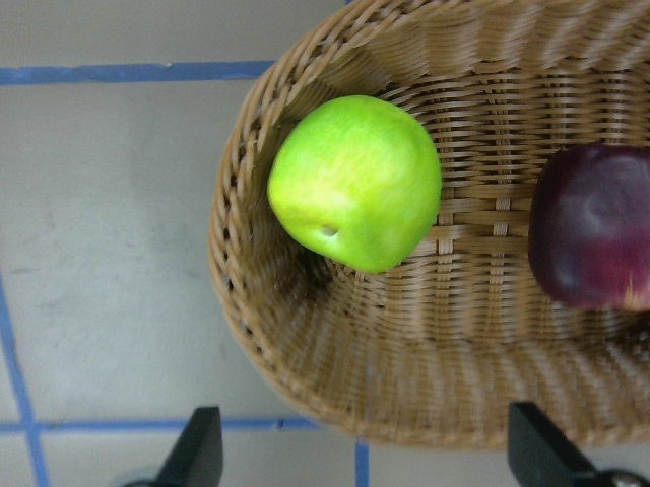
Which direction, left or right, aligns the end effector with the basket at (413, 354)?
Easy: right.
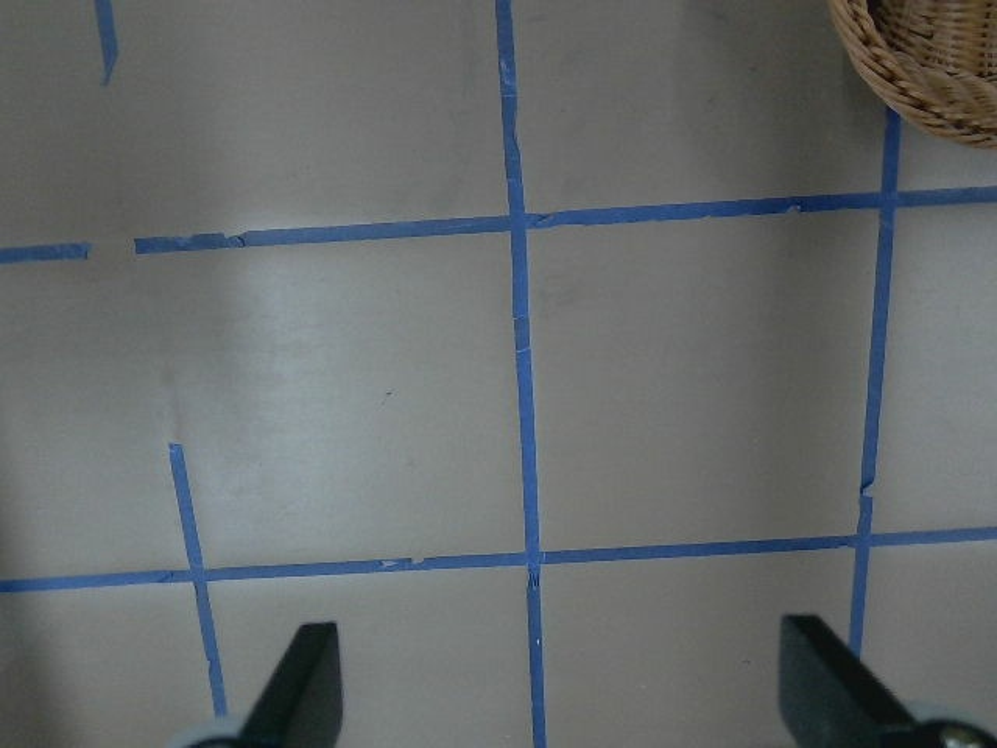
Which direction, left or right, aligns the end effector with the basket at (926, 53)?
Easy: right.
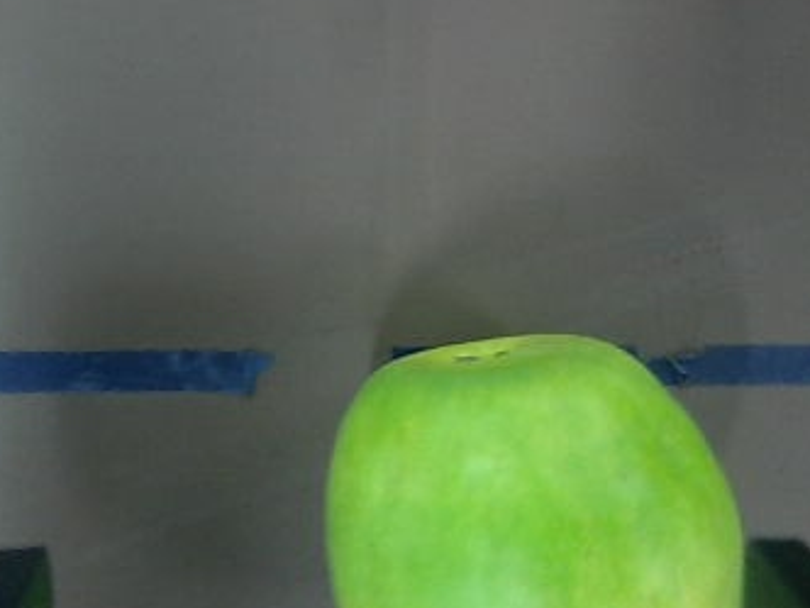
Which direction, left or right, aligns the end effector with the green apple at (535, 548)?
Easy: right.
